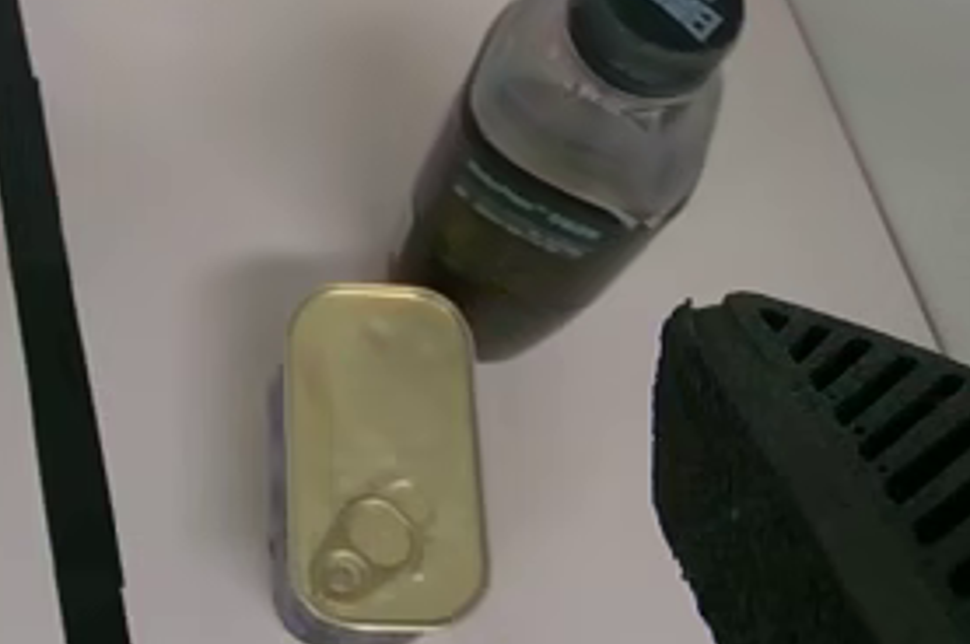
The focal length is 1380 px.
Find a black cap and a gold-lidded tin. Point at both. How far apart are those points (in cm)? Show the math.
Black cap: at (653, 8), depth ~ 32.4 cm
Gold-lidded tin: at (379, 505), depth ~ 38.4 cm
Difference across the image ~ 14.2 cm
Depth difference = 38.4 - 32.4 = 6.0 cm
Straight-line distance = sqrt(difference across the image**2 + depth difference**2) = sqrt(14.2**2 + 6.0**2) = 15.4 cm
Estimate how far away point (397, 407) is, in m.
0.396
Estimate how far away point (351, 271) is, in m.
0.466
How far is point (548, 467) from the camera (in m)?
0.447
